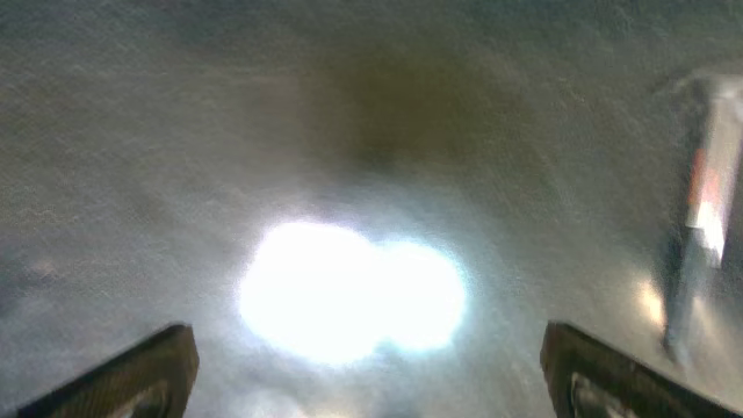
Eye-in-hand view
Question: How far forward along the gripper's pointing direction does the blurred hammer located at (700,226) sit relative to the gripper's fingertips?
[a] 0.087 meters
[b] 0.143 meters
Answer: b

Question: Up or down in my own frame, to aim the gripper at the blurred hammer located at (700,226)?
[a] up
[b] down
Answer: b

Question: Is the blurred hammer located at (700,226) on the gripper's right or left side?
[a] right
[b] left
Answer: a

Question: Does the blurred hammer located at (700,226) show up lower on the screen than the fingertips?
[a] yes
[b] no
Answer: b

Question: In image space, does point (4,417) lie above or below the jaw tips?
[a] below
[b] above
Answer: a

